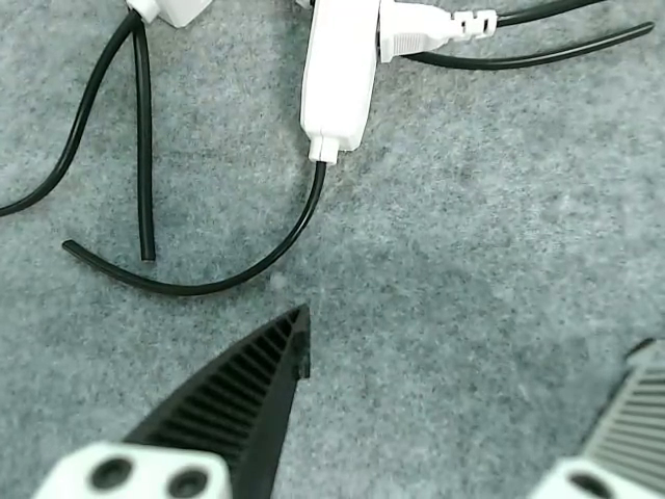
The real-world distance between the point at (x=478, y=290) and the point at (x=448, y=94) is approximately 0.07m.
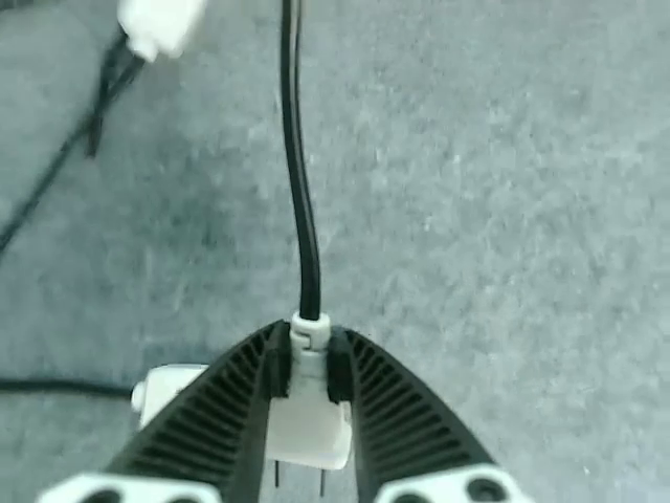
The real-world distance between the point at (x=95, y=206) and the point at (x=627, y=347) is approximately 0.26m.
